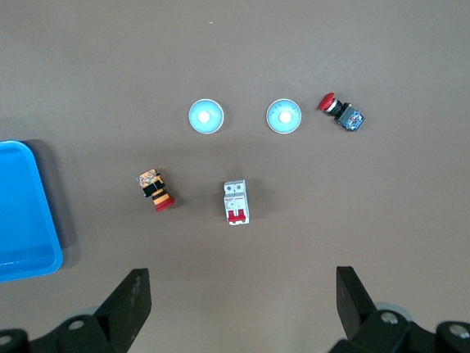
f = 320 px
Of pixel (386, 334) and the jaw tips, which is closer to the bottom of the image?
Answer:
Pixel (386, 334) is closer to the bottom edge than the jaw tips.
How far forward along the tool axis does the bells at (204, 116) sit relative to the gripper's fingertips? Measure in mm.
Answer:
Ignoring sideways offset, the bells at (204, 116) are ahead of the fingertips along the gripper's axis by 412 millimeters.
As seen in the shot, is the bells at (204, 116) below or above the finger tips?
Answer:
The bells at (204, 116) appears above the finger tips in the shot.
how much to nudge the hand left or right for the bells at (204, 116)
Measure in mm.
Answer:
The horizontal offset in the image from the tool tip to the bells at (204, 116) is 91 millimeters left.
